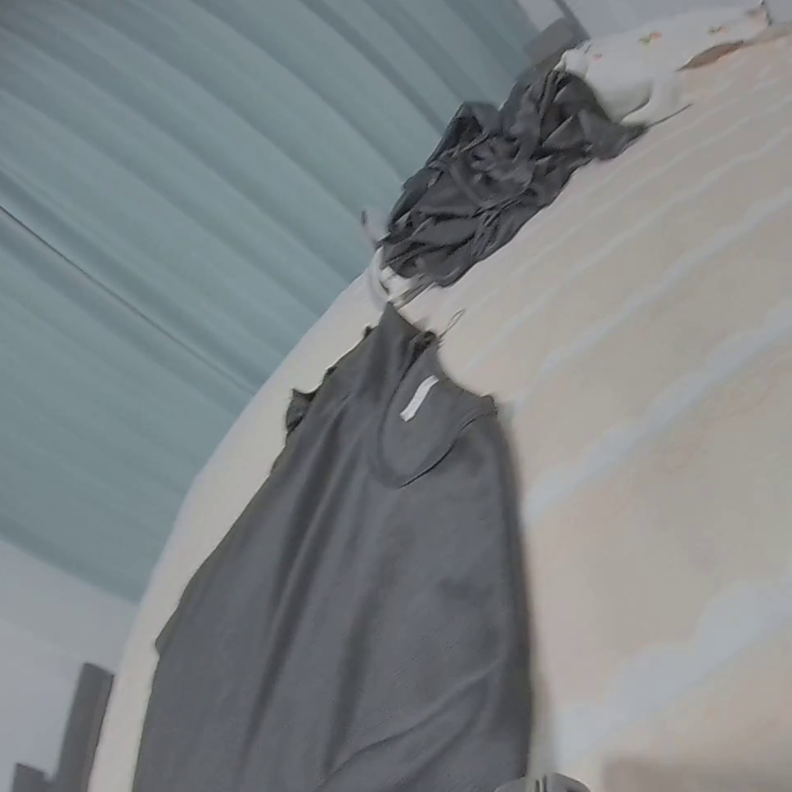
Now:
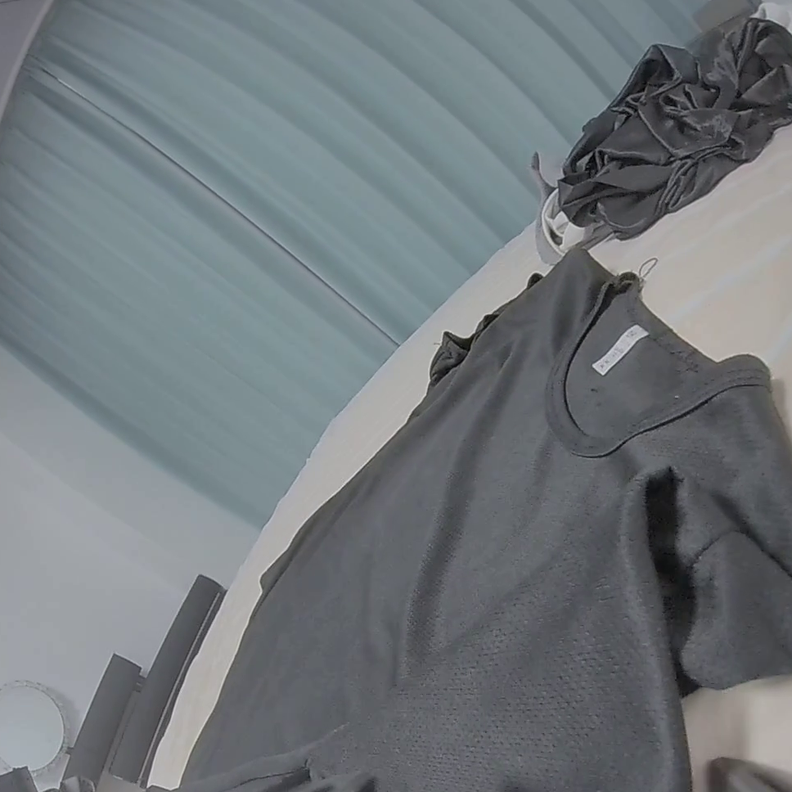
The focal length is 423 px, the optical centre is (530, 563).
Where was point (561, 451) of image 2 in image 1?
[377, 486]
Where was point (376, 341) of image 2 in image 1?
[232, 394]
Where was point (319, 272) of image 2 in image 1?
[170, 329]
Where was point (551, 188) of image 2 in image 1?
[377, 245]
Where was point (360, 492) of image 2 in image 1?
[231, 550]
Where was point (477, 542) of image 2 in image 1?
[329, 575]
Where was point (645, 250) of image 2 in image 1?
[456, 301]
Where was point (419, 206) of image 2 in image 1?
[265, 254]
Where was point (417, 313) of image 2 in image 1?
[269, 360]
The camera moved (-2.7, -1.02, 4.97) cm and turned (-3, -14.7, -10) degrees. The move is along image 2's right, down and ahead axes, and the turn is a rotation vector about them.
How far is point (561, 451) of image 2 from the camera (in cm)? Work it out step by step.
In image 1: (377, 486)
Lens distortion: small
With the camera's turn undone = (377, 486) rotated by (3, 14.7, 10) degrees = (507, 452)
Disparity in x = 507 - 561 = -54 px
Pixels from centre = 507 - 530 = -23 px
Depth = (focal length * move right - pixels from centre * move ahead) / disparity = (423 * (-2.7) - (-23) * 4.97) / (-54) = (-1142.1 - (-114.31)) / (-54) = -1027.79 / (-54) = 19.0 cm
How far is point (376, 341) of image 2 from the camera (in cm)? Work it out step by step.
In image 1: (232, 394)
Lens distortion: too large to triangulate
Depth by eye: about 161.7 cm
